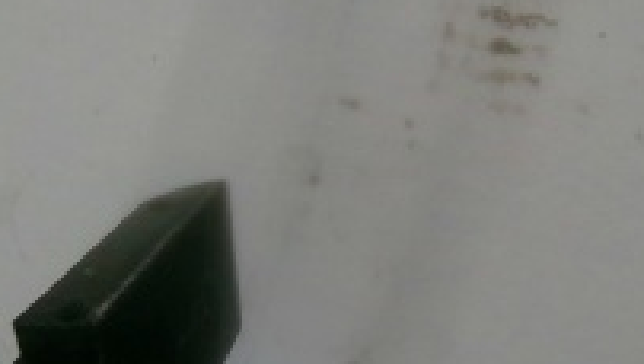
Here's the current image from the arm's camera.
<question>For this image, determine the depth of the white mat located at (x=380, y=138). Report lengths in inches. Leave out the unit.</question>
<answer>10.3</answer>
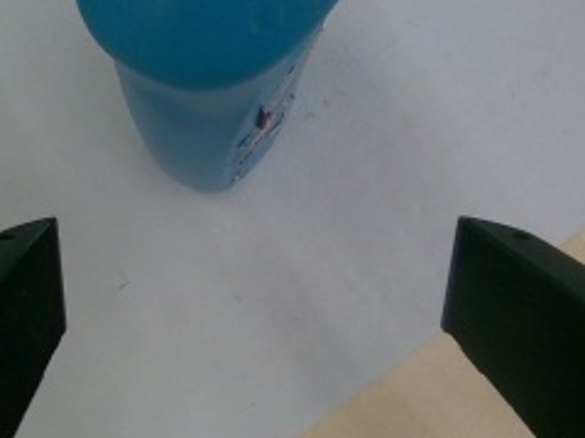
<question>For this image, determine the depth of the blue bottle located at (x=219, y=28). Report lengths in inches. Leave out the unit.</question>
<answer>3.4</answer>
